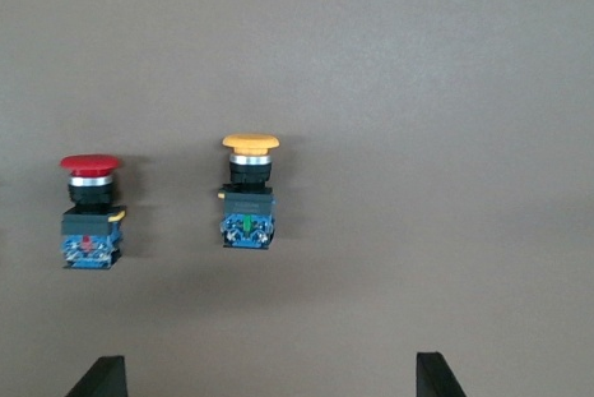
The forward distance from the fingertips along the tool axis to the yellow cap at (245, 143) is 18.1 centimeters.
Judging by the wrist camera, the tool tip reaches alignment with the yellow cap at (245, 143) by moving up.
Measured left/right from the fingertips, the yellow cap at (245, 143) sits 2.7 centimeters to the left.
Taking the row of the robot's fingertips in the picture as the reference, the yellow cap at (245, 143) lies above it.
